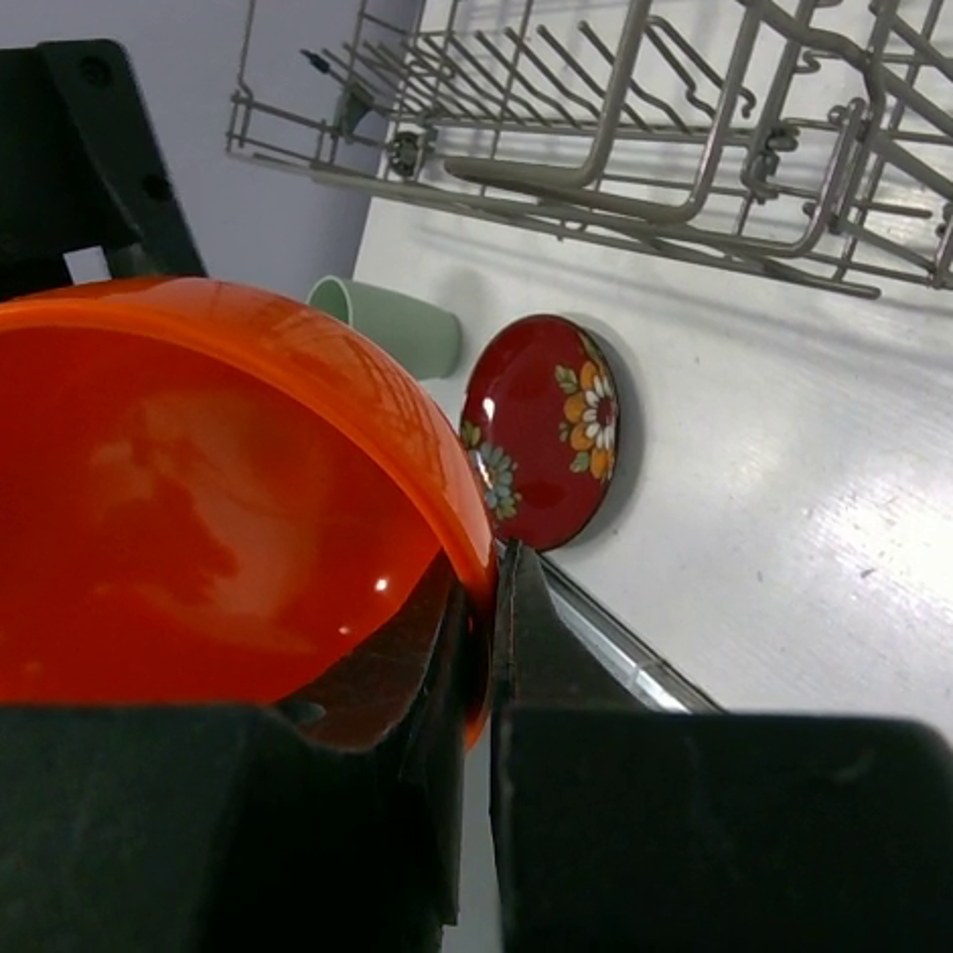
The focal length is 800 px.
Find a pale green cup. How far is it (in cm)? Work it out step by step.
Position in the image: (416, 333)
Edge pixels: (333, 276), (456, 361)
Size in the image = √((456 - 333)² + (361 - 276)²) = 150 px
Physical size ≈ 11.5 cm
Distance from the camera = focal length · physical size / size in the image = 800 · 11.5 / 150 = 61.3 cm
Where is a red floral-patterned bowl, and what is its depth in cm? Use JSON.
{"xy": [538, 416], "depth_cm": 54.7}
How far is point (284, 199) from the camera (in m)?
0.732
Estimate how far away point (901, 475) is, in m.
0.367
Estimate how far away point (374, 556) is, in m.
0.174
